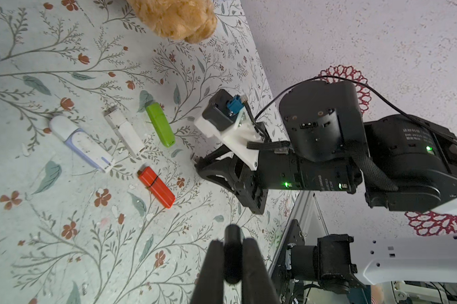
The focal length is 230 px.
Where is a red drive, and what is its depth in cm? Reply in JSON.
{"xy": [149, 178], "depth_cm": 27.6}
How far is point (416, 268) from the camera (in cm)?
35.9
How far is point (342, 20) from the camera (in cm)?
62.8
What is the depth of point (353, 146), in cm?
19.6
